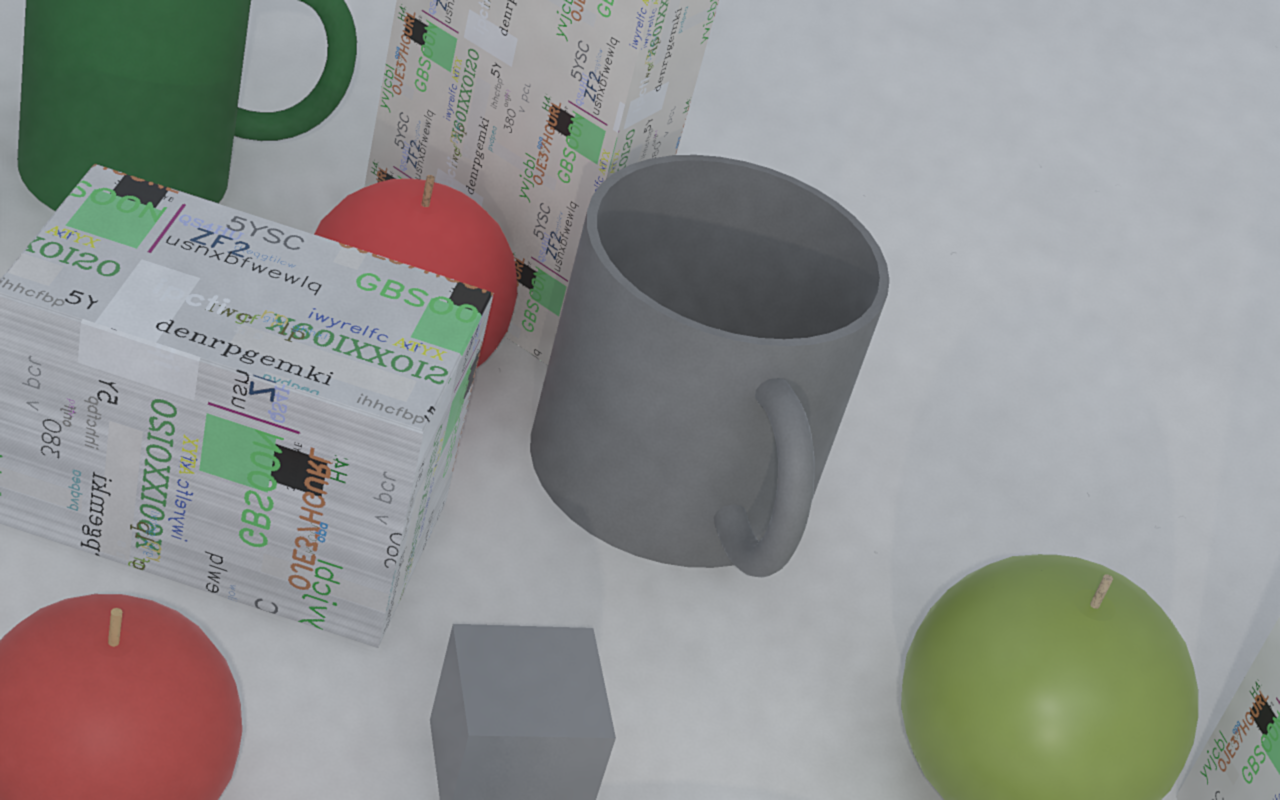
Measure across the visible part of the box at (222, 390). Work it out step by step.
Real size ≈ 10.2 cm
Edge pixels: (163, 576), (277, 223)
Apparent size = √((277 − 163)² + (576 − 223)²) = 371 px
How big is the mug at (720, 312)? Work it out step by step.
Real size ≈ 12.5 cm
Edge pixels: (653, 560), (761, 166)
Apparent size = √((761 − 653)² + (560 − 166)²) = 409 px
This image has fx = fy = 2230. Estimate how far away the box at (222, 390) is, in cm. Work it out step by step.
Distance = focal length × real size / apparent size = 2230 × 10.2 / 371 = 61.3 cm
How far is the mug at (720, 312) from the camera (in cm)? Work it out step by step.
Distance = focal length × real size / apparent size = 2230 × 12.5 / 409 = 68.2 cm
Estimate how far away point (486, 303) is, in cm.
61.2
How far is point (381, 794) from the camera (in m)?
0.578
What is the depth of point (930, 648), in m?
0.593
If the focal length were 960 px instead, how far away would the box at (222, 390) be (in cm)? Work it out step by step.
Distance = focal length × real size / apparent size = 960 × 10.2 / 371 = 26.4 cm
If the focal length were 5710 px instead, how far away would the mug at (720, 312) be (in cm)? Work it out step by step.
Distance = focal length × real size / apparent size = 5710 × 12.5 / 409 = 174.5 cm
